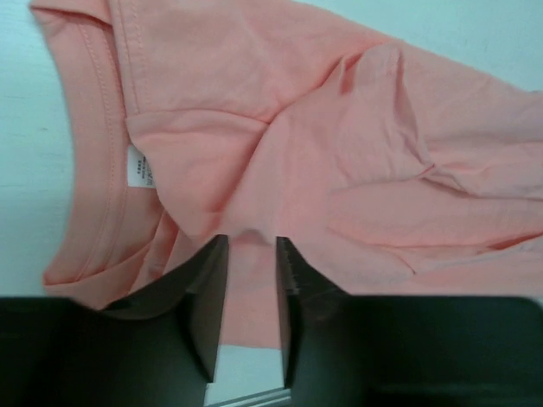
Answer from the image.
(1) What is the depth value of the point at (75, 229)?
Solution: 192 mm.
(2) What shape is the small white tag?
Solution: Roughly rectangular
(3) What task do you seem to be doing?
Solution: Probably folding or picking up clothing
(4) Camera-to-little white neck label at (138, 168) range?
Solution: 198 mm.
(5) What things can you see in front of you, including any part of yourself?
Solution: A pink garment with a white tag, a pale surface, and black gripper fingers
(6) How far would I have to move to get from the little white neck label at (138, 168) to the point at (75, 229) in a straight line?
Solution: 50 mm.
